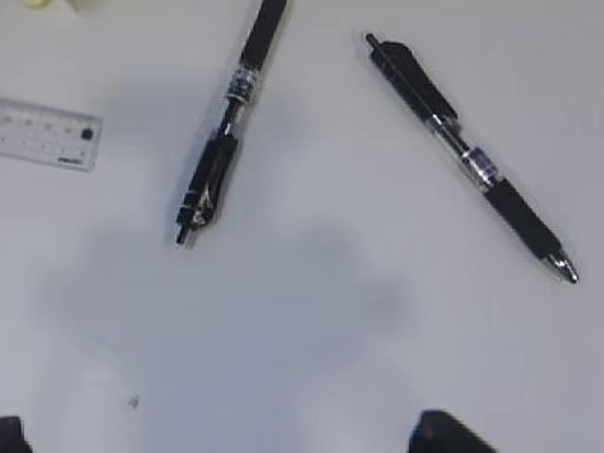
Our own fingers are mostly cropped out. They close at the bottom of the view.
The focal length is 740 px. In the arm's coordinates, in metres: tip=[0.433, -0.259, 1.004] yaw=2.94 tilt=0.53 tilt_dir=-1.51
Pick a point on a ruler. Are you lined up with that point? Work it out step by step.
Ruler: pixel (21, 126)
Where the gripper would land: (278, 374)
Offset right in the image ≈ -0.128 m
Offset up in the image ≈ 0.125 m
Image right, in the arm's axes = (cos(yaw), sin(yaw)) = (cos(2.94), sin(2.94)) = (-0.980, 0.200)
Image up, in the arm's axes = (-sin(yaw), cos(yaw)) = (-0.200, -0.980)
Move = offset right × image right + offset up × image up = -0.128 × (-0.980, 0.200) + 0.125 × (-0.200, -0.980) = (0.100, -0.148) m
New position = tip + move = (0.433, -0.259) + (0.100, -0.148) = (0.533, -0.407) m
Length of the move = √(0.100² + (-0.148)²) = 0.179 m
Lined up (within 0.02 m)? 0.179 ≥ 0.02, so no
